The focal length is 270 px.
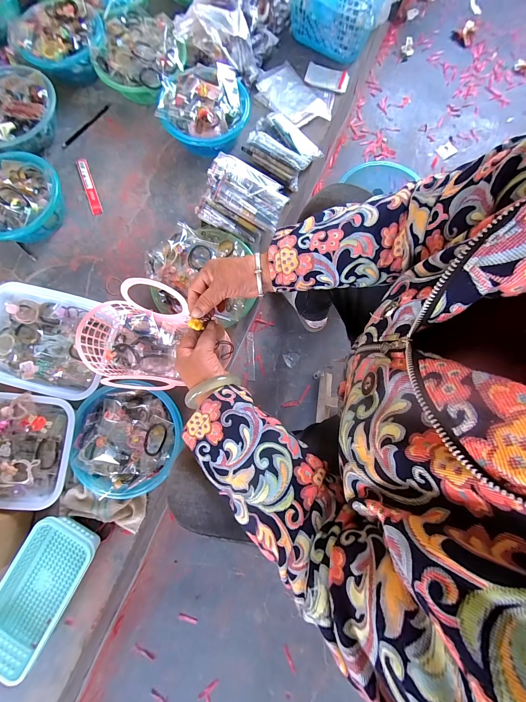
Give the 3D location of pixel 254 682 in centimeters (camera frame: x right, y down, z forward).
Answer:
(-2.1, 84.2, 69.1)

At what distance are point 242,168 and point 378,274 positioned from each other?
480 millimetres

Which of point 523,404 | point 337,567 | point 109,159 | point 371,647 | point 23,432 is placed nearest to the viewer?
point 523,404

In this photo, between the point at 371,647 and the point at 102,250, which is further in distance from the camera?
the point at 102,250

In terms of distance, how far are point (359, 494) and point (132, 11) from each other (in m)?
1.219

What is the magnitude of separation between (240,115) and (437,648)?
3.135 feet

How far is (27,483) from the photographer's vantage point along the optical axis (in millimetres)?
513

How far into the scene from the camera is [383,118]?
101.4cm

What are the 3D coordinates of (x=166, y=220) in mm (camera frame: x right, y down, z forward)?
(-251, -338, 708)

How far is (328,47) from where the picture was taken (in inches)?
31.29

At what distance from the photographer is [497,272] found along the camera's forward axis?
5.47 inches

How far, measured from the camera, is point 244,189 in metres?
0.593

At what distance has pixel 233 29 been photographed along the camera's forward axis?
2.361ft

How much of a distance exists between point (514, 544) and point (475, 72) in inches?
65.21

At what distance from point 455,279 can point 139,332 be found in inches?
20.85

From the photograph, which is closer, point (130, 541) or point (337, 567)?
point (337, 567)

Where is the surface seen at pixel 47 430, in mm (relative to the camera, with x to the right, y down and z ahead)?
(-431, 160, 545)

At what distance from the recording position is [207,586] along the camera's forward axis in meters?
0.718

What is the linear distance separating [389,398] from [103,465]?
0.541 m

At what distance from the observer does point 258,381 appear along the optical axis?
0.820 m

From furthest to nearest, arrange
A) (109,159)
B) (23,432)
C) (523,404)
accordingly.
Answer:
(109,159), (23,432), (523,404)

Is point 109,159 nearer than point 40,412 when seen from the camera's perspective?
No

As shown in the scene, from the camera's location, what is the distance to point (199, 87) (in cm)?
68.7
